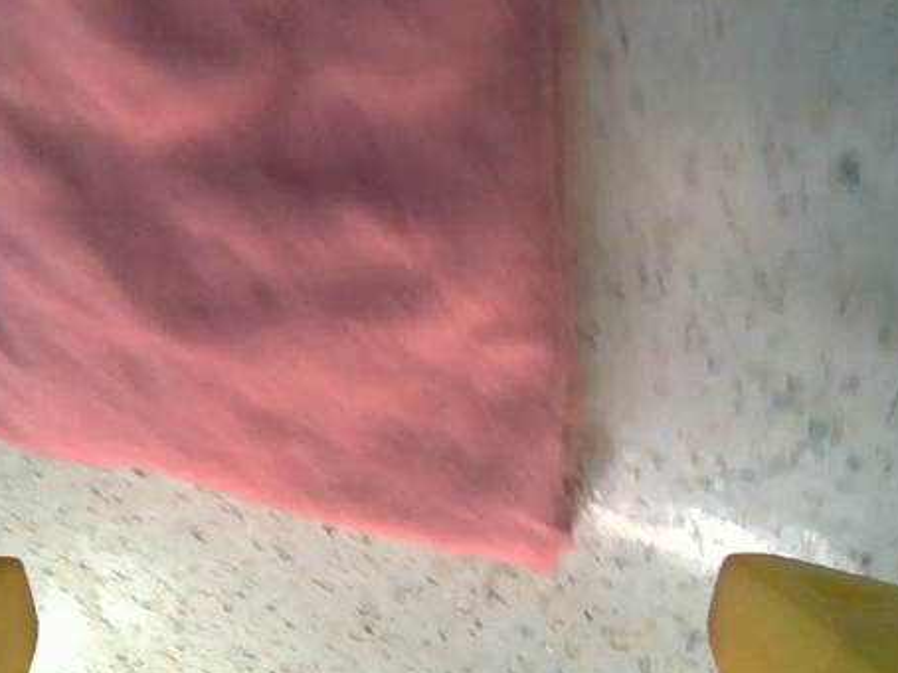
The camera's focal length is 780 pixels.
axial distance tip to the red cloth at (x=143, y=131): 7.6 centimeters
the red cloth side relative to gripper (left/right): left
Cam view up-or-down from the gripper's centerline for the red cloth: up
